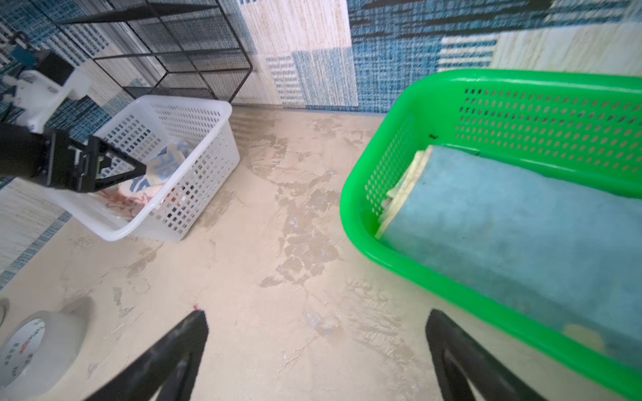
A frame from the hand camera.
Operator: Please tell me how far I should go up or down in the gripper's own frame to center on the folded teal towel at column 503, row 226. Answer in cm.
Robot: down: 3.9 cm
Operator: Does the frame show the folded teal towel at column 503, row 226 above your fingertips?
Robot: yes
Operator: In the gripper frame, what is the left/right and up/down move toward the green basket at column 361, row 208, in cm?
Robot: right: 5.0 cm / down: 3.3 cm
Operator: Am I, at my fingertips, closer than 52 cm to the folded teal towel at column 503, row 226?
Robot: yes
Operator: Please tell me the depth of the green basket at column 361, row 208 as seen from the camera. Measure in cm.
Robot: 24.5 cm
